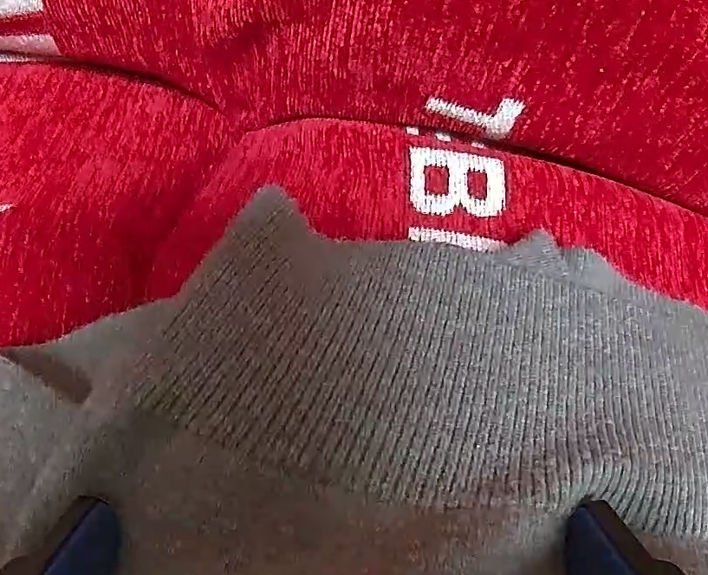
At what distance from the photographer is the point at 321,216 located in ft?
0.584

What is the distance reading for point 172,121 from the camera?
21.3 cm

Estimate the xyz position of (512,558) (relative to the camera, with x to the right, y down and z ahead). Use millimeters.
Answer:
(34, 56, 99)

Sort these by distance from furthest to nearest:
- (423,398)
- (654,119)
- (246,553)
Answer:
(654,119) → (423,398) → (246,553)

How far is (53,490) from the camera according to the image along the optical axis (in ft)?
0.304

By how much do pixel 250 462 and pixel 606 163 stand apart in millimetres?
161

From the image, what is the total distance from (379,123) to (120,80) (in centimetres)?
11.8

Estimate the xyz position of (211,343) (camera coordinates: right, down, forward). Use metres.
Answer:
(-0.031, 0.012, 0.115)

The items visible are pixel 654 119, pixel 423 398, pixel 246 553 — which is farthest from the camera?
pixel 654 119

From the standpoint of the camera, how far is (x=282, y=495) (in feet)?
0.337

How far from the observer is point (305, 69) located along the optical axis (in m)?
0.187

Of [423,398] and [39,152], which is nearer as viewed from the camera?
[423,398]

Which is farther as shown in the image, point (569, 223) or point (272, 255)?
point (569, 223)

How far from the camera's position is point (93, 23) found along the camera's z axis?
0.170m

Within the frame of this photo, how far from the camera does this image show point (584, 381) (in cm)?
12.9

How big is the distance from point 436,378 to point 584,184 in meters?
0.107

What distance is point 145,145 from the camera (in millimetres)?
199

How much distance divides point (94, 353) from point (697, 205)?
8.57 inches

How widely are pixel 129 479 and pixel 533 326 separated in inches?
4.17

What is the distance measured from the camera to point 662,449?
0.120 meters

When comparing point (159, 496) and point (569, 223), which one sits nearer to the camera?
point (159, 496)

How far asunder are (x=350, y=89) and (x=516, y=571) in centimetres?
16.6

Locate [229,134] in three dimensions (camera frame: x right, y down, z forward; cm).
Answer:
(-5.4, -6.8, 22.4)
